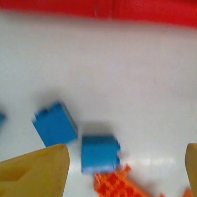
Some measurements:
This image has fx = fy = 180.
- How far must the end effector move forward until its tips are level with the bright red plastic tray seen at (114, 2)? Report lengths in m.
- approx. 0.12 m
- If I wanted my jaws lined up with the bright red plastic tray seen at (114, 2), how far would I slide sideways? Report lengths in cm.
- left 1 cm
